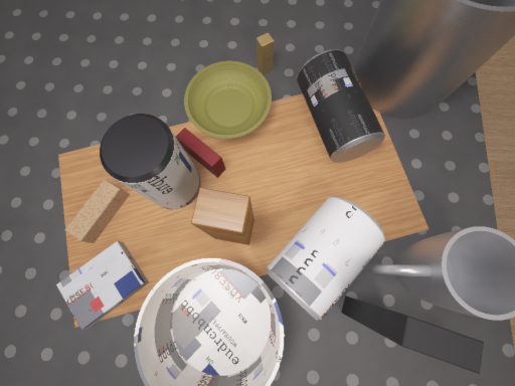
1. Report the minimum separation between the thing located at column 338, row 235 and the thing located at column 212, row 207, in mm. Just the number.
32
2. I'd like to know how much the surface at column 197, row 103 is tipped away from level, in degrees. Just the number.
41
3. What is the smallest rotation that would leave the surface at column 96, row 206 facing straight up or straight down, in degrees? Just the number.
0
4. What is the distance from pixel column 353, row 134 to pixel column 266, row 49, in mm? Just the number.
158
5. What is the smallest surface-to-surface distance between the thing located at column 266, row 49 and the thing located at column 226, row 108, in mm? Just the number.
14
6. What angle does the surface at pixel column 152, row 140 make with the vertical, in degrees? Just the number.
90
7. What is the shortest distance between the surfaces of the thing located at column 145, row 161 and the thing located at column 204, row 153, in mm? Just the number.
8
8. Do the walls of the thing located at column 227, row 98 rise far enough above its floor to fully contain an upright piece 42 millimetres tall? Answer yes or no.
No.
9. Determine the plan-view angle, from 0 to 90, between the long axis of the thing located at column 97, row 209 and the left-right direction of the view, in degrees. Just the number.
59
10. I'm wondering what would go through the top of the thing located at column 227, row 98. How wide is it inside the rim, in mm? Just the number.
102
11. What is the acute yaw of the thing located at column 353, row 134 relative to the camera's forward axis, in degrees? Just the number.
14
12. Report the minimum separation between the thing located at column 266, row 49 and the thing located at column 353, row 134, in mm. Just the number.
45
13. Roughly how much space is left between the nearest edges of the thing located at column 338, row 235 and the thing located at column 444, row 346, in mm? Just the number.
14
